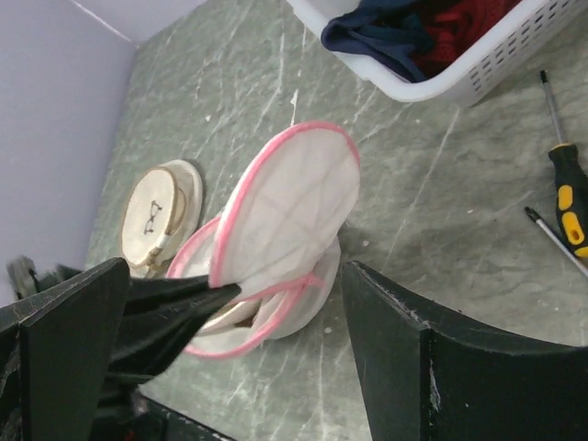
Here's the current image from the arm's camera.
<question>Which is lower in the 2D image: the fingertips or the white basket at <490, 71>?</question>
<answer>In the 2D image, the fingertips appear lower than the white basket at <490, 71>.</answer>
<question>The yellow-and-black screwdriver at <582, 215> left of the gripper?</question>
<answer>No</answer>
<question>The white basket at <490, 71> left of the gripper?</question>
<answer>No</answer>
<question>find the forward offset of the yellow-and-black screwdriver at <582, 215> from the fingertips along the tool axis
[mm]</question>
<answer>91 mm from the fingertips.</answer>
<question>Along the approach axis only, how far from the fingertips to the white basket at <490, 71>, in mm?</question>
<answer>207 mm in the pointing direction.</answer>
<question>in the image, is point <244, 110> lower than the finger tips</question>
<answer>No.</answer>
